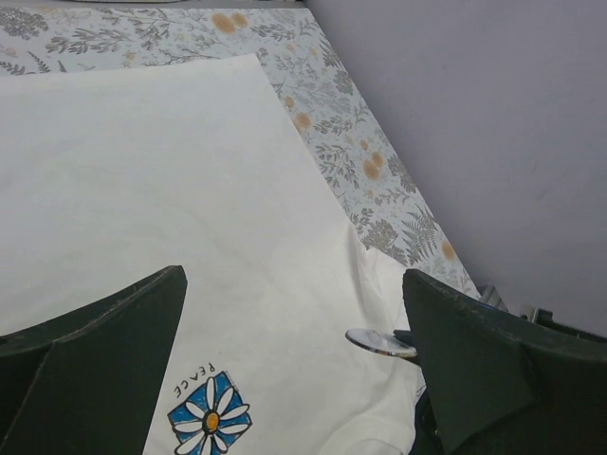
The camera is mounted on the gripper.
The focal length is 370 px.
lateral offset of the white T-shirt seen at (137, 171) from the gripper fingers in centimeters?
18.4 cm left

13 cm forward along the gripper axis — would that still leave it short of the white T-shirt?
yep

